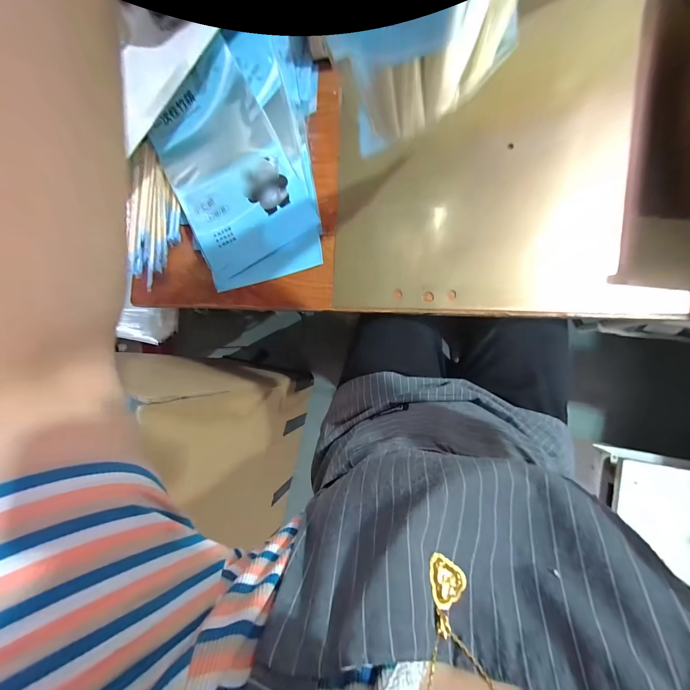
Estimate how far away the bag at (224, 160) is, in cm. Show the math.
Edges: (219, 32), (289, 274)
Physical size ~ 42.0 cm
Size in pixels = sqrt((289 - 219)**2 + (274 - 32)**2) = 252 px
Focal length ~ 300 px
Depth = focal length * physical size / size in pixels = 300 * 42.0 / 252 = 50.0 cm
